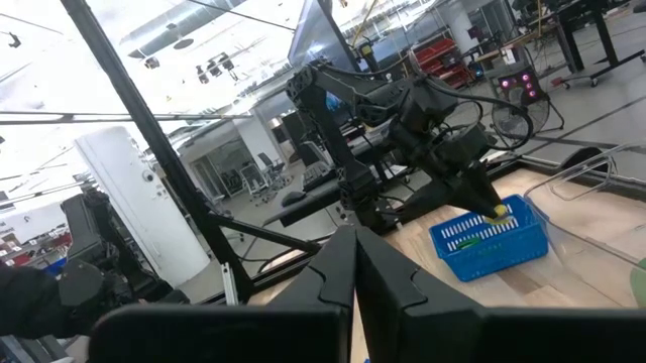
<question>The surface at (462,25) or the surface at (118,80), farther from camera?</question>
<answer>The surface at (462,25)</answer>
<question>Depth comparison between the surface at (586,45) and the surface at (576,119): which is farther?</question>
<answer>The surface at (586,45)</answer>
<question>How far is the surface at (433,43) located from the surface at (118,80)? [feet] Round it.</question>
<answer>14 feet</answer>
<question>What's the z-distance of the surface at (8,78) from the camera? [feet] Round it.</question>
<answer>10 feet</answer>
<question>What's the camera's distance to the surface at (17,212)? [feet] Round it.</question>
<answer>12 feet</answer>
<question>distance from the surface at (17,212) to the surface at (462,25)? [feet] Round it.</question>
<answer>19 feet</answer>
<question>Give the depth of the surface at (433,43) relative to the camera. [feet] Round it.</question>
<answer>14 feet</answer>
